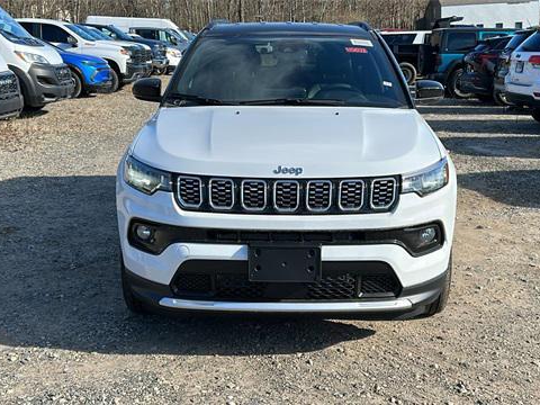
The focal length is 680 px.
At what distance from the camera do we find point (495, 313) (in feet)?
13.5

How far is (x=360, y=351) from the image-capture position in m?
3.64

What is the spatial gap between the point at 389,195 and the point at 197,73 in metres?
1.97

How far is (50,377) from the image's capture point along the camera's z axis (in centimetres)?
337

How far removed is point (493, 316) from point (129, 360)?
214 cm

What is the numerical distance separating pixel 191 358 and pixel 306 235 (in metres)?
0.92

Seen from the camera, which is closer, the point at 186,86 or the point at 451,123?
the point at 186,86

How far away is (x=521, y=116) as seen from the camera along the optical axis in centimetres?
1377

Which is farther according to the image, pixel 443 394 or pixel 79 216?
pixel 79 216

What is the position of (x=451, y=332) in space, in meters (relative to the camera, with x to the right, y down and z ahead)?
(1.04, 0.74, 3.87)

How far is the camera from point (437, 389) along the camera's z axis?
3239 millimetres

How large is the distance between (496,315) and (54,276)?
2.93 metres

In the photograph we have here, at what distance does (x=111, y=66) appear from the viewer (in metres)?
19.1

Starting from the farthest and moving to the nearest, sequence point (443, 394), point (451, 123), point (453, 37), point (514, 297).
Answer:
1. point (453, 37)
2. point (451, 123)
3. point (514, 297)
4. point (443, 394)

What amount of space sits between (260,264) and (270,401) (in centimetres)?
63

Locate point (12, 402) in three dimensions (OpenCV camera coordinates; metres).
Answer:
(-1.17, 0.91, 3.16)

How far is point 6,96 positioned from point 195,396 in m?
8.42

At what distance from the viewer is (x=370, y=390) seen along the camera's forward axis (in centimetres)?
323

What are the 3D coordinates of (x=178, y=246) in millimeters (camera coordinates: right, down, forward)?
(-440, 214, 3296)

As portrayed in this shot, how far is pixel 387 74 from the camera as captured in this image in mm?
4716

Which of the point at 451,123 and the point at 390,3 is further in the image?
the point at 390,3

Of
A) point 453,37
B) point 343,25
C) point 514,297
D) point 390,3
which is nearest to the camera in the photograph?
point 514,297

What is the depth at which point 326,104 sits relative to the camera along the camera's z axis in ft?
14.3
